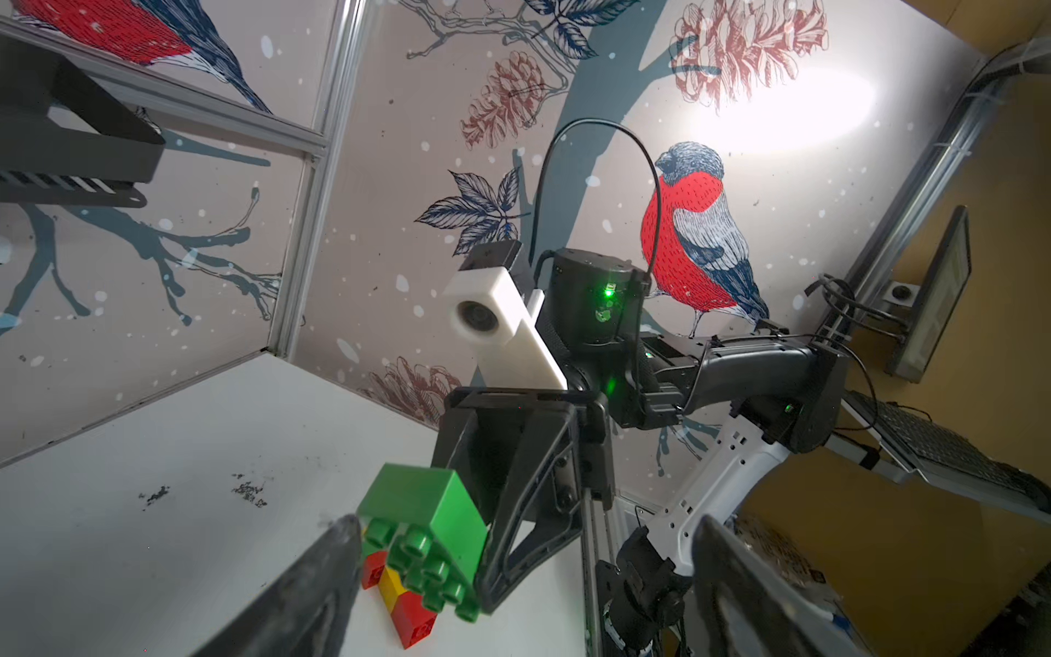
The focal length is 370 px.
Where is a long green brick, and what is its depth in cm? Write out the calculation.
Pixel: (417, 509)
Opposite edges: (415, 592), (428, 468)
Size in pixels = √((428 − 415)² + (592 − 468)²) = 125 px
Physical size ≈ 4.2 cm
Distance = focal length × physical size ÷ size in pixels = 370 × 4.2 ÷ 125 = 12.4 cm
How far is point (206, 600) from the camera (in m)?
0.375
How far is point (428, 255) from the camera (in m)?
0.731
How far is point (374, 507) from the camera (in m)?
0.126
